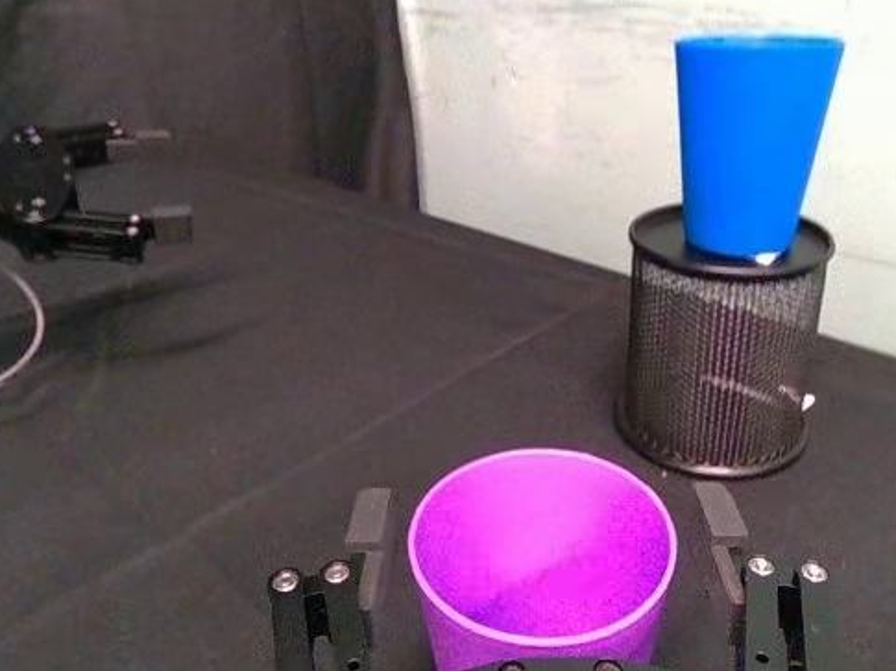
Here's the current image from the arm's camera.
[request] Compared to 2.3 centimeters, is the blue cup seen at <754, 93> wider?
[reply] Yes
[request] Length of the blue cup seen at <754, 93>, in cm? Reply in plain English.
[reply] Around 8.5 centimeters, longest side.
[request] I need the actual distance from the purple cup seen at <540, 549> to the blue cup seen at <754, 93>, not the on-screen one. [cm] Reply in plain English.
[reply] Somewhere around 17.4 centimeters.
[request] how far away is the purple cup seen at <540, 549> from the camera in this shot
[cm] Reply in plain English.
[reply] The depth is 20.7 centimeters.
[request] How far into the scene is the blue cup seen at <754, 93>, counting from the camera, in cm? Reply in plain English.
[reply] The camera is 26.1 centimeters from the blue cup seen at <754, 93>.
